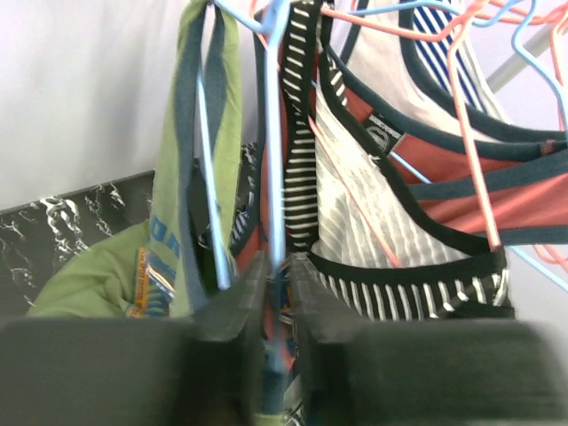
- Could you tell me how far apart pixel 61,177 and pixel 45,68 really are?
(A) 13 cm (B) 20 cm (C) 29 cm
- B
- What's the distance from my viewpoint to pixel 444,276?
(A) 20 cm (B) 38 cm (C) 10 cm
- A
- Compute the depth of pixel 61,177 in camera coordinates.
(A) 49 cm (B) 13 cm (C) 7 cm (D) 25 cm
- A
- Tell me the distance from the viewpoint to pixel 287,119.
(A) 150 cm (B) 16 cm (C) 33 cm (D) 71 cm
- C
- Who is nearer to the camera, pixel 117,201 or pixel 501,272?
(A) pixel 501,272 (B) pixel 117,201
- A
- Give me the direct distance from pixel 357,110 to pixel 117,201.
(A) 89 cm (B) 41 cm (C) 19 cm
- B
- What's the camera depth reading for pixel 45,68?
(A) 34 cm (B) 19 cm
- A
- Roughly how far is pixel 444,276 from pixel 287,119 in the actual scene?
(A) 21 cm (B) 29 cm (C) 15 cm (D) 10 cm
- A
